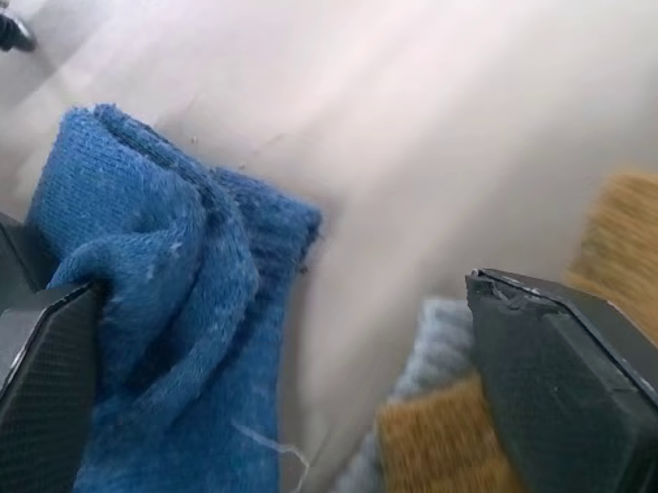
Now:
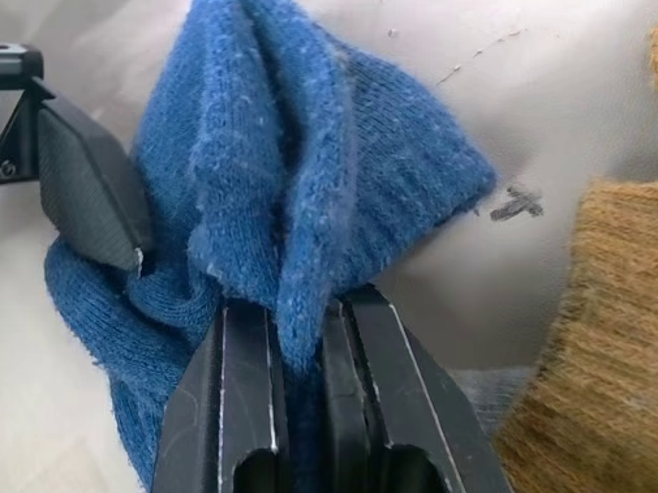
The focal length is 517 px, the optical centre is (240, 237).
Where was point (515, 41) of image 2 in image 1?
[278, 141]
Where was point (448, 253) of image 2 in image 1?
hidden
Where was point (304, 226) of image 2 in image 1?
moved
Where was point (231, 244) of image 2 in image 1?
moved
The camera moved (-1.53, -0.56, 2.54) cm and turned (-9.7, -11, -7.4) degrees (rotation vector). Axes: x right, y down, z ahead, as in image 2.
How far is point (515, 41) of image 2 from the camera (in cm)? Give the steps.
In image 1: (278, 141)
Lens distortion: small
With the camera's turn undone = (278, 141) rotated by (9.7, 11, 7.4) degrees = (404, 54)
Parallax in x = 404 - 515 = -111 px
Pixels from centre = 404 - 240 = 164 px
Depth = (focal length * move right - pixels from centre * move ahead) / parallax = (517 * (-1.53) - 164 * 2.54) / (-111) = (-791.01 - 416.56) / (-111) = -1207.57 / (-111) = 10.9 cm
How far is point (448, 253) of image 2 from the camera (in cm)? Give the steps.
In image 1: hidden, so can't triangulate
Depth by eye ≈ 9.7 cm
